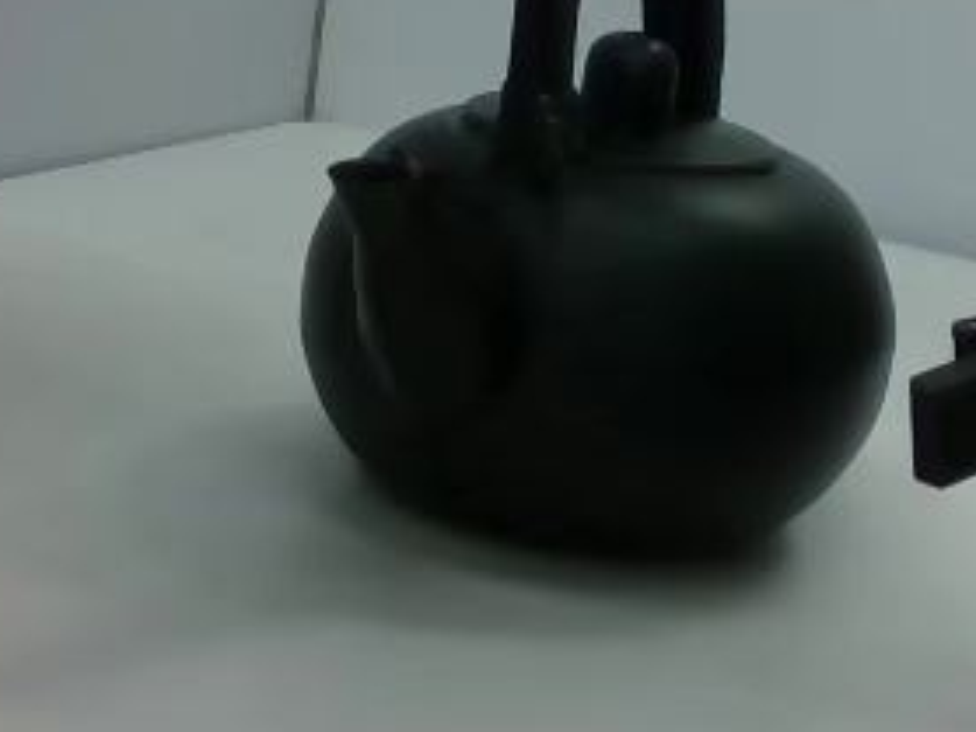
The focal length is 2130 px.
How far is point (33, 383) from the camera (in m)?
0.54
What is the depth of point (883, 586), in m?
0.47
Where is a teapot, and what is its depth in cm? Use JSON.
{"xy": [599, 316], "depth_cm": 42.9}
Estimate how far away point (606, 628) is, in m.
0.43
